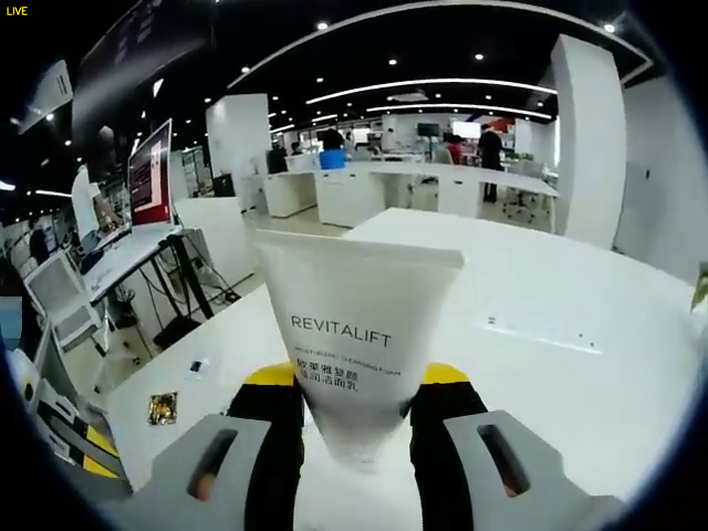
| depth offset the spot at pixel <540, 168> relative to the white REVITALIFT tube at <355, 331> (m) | 2.37 |
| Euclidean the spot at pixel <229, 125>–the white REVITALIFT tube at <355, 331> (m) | 4.94 |
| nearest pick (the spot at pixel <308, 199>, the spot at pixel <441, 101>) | spot at pixel <308, 199> |
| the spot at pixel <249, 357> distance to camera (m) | 0.33 |
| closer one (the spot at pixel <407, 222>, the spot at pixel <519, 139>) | spot at pixel <407, 222> |
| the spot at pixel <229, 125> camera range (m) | 3.46 |
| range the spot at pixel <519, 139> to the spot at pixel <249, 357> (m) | 6.73 |
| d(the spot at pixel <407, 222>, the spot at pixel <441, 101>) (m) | 5.85 |
